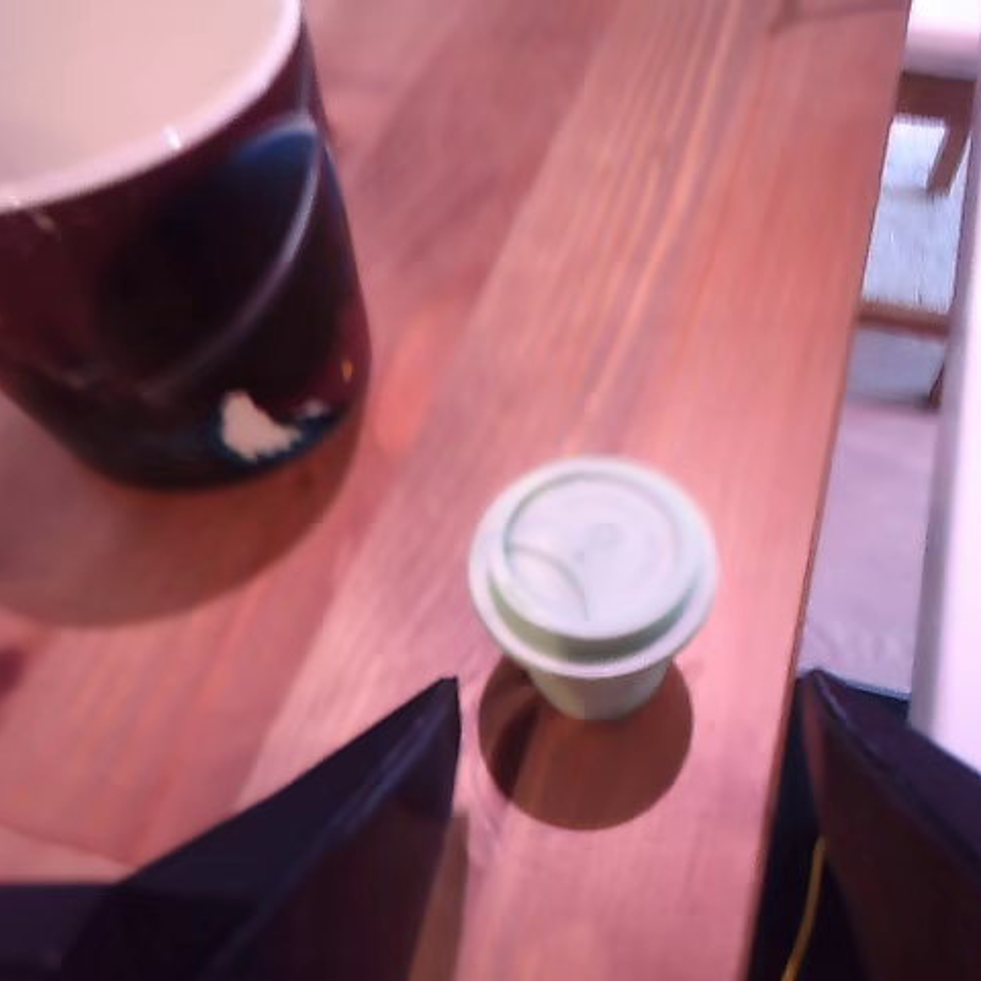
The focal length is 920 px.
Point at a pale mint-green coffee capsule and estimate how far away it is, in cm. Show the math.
Location: (591, 577)
Edges: (525, 671), (658, 472)
Size in pixels = √((658 − 525)² + (671 − 472)²) = 239 px
Real size ≈ 3.6 cm
Distance from the camera = focal length × real size / size in pixels = 920 × 3.6 / 239 = 13.9 cm
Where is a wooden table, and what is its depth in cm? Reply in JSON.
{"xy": [626, 246], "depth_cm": 22.5}
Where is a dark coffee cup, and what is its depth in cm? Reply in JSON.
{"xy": [137, 285], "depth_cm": 13.8}
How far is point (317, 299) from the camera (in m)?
0.17
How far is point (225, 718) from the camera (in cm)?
16.2
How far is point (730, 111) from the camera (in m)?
0.25
